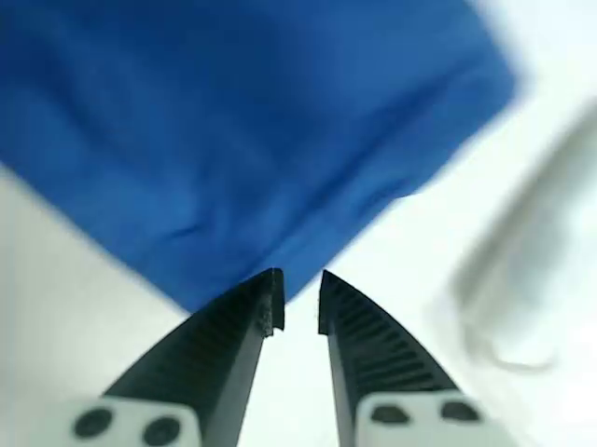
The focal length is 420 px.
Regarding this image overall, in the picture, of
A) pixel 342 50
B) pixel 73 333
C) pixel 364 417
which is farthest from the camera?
pixel 73 333

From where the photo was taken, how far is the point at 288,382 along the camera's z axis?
0.653 feet

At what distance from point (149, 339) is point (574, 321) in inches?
6.98

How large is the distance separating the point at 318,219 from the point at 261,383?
3.33 inches

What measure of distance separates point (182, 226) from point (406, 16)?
0.384 feet

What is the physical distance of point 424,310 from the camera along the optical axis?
0.629 feet

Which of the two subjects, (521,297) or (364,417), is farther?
(521,297)

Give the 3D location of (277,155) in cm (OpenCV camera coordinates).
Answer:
(-1.2, -2.7, 16.6)

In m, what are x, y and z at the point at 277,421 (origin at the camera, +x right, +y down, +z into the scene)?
(-0.015, 0.096, 0.205)

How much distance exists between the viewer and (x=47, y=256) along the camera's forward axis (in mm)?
173

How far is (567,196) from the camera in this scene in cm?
16.4

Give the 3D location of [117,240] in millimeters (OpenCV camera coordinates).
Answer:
(-78, 7, 173)

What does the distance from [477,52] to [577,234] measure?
0.079 metres

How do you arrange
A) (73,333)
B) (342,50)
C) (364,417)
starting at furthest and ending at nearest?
(73,333), (342,50), (364,417)

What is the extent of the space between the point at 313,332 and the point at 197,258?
0.062 metres

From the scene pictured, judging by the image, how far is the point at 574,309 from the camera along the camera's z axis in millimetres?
166

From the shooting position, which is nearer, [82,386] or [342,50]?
[342,50]

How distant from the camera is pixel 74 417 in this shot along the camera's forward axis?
0.071 metres

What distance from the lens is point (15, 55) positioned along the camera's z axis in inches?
5.89

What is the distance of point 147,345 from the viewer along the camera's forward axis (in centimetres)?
18.8

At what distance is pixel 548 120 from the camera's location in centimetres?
16.6

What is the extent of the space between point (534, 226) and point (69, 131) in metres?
0.185
